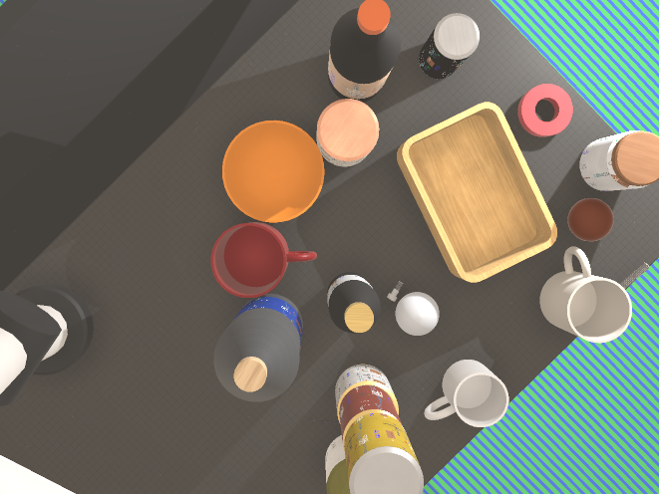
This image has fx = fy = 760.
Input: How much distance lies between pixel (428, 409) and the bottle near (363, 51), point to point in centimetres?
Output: 47
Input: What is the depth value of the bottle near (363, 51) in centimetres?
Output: 77
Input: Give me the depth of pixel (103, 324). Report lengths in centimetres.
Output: 101
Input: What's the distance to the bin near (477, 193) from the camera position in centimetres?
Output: 101
